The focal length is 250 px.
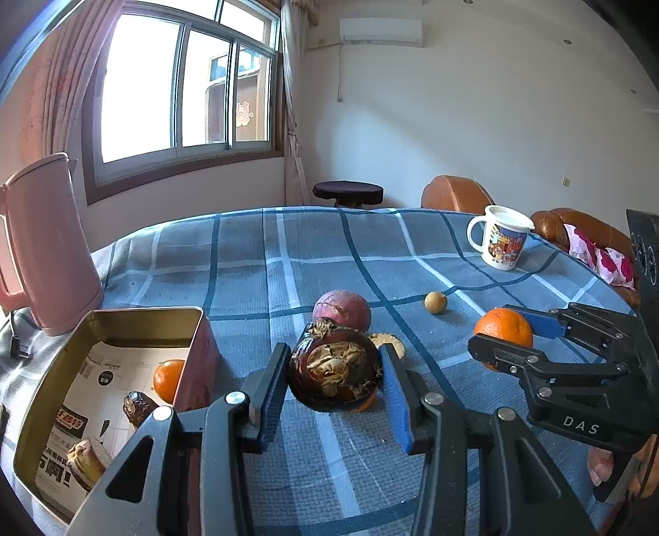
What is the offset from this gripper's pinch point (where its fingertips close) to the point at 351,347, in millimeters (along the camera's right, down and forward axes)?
(9, -8, -25)

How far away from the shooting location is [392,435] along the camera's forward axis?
149 mm

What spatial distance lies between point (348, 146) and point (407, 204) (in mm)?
842

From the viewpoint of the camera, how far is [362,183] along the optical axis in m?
2.240

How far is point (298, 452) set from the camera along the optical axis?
13.6 centimetres

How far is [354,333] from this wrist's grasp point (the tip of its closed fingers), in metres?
0.024

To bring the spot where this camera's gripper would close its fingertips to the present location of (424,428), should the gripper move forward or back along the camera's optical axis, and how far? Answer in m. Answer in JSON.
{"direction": "back", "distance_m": 0.063}

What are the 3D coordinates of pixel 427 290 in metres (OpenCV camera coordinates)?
(0.123, 0.009, 0.313)

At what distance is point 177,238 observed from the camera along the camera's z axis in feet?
1.107

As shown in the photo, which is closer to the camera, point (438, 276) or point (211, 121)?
point (438, 276)

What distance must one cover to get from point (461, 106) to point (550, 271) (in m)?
2.337

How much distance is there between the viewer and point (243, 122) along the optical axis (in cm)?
171.7

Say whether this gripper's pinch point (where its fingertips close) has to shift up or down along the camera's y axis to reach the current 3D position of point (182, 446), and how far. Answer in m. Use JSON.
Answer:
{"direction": "down", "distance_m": 0.019}

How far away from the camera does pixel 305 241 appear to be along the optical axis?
0.377m

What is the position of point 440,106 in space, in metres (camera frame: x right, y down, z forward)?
(1.037, -1.691, 1.811)

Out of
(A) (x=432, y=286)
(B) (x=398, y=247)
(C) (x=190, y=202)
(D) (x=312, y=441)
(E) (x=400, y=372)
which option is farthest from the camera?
(C) (x=190, y=202)

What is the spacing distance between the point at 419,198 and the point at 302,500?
2.618 meters

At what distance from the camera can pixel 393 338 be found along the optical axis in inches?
7.71

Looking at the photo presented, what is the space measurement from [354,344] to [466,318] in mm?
213

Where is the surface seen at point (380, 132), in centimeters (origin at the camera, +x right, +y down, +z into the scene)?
(47.5, -147.7, 212.4)

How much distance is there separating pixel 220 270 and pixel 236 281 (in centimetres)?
3.4

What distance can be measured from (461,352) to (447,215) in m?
0.332

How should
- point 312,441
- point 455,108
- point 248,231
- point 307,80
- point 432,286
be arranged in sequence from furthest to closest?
point 307,80, point 455,108, point 248,231, point 432,286, point 312,441

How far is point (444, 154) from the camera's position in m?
2.056

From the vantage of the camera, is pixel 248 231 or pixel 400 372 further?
pixel 248 231

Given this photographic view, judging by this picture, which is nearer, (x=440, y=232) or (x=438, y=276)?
(x=438, y=276)

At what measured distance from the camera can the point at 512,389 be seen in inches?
6.73
